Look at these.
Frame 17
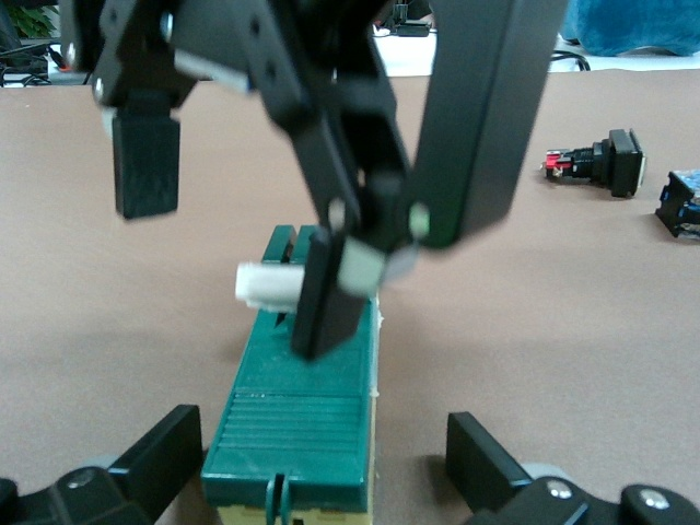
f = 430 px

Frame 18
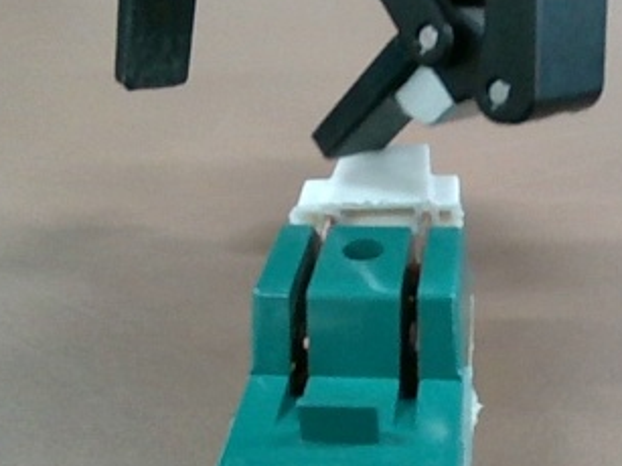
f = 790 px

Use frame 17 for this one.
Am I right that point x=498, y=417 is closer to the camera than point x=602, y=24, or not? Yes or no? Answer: Yes
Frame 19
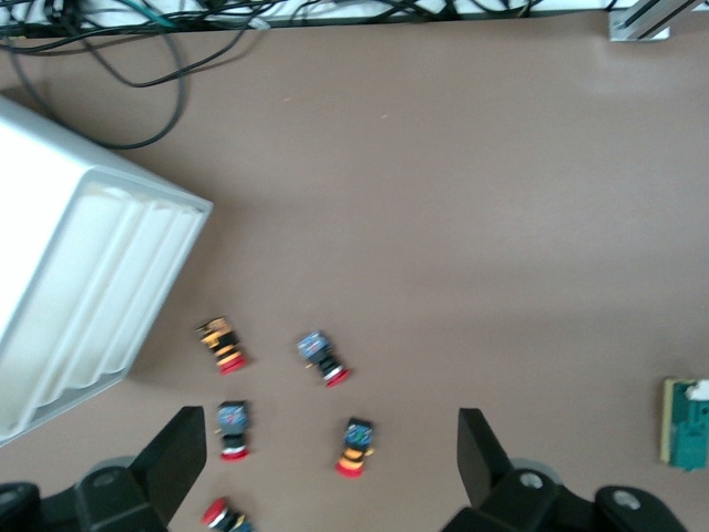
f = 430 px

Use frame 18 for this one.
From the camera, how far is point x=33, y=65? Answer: About 44.1 cm
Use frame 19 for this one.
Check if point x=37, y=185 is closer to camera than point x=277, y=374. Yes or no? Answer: Yes
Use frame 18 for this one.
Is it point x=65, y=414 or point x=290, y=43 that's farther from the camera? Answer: Point x=290, y=43
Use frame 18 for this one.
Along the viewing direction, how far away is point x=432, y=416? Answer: About 13.9 cm
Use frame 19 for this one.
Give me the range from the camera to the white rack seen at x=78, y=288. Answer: About 39.9 cm
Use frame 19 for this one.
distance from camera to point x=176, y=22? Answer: About 59.8 cm
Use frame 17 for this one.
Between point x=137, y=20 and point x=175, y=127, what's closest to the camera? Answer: Point x=137, y=20
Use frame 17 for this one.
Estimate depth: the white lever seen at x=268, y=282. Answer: About 13.6 cm
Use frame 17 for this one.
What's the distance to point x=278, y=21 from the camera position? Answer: About 10.0 cm
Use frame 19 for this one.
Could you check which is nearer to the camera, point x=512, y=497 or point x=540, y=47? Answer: Point x=512, y=497
